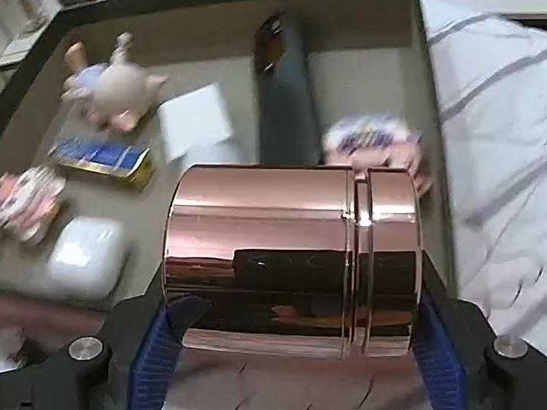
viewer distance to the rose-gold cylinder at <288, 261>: 8.9 cm
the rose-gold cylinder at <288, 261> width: 5.2 cm
